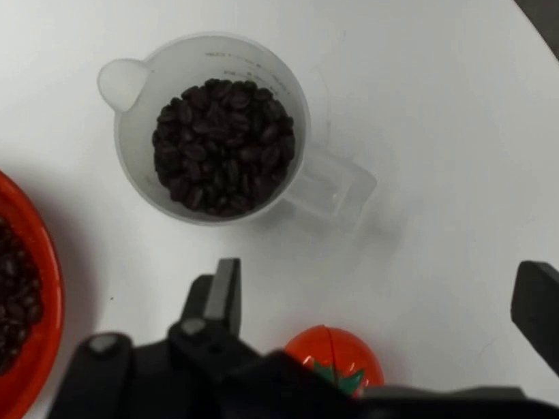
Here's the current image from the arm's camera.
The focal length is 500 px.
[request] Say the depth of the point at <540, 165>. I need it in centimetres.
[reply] 30.0 centimetres
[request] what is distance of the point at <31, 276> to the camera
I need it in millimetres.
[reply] 286 millimetres
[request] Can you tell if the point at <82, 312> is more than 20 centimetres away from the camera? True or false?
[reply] True
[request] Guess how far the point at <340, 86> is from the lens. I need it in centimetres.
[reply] 30.2 centimetres
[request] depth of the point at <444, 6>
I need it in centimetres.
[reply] 30.7 centimetres
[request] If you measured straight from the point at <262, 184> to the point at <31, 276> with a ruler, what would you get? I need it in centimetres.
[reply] 15.0 centimetres
